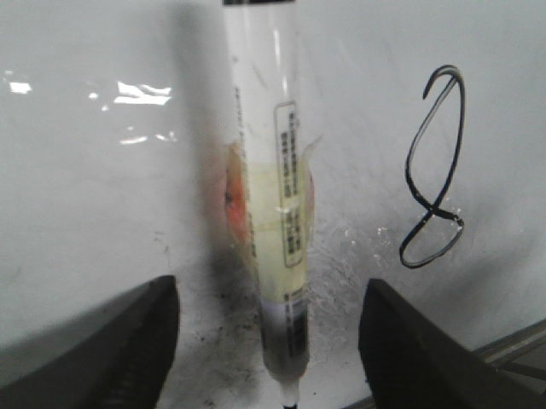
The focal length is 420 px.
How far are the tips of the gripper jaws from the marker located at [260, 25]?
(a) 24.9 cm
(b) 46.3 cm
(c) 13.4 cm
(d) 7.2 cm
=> (d)
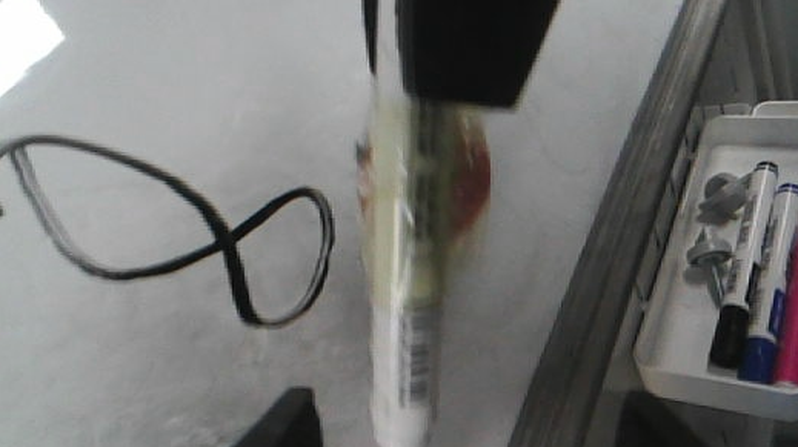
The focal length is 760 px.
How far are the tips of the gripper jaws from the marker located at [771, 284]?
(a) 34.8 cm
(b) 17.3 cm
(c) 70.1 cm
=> (a)
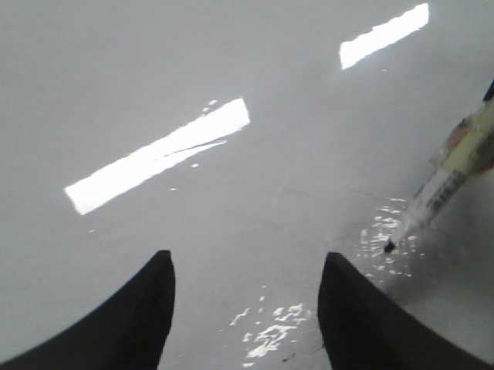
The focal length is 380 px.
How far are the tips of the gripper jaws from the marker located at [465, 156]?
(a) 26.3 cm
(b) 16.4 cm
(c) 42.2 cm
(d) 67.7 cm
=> (b)
